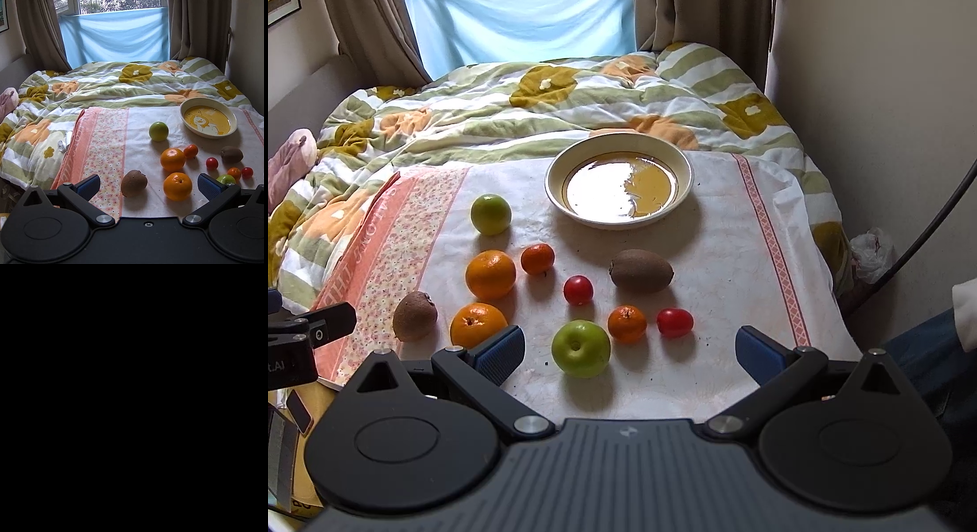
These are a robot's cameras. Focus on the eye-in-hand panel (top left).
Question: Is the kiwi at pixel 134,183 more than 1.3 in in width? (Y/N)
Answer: Y.

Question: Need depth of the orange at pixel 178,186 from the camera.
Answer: Approx. 11.3 in.

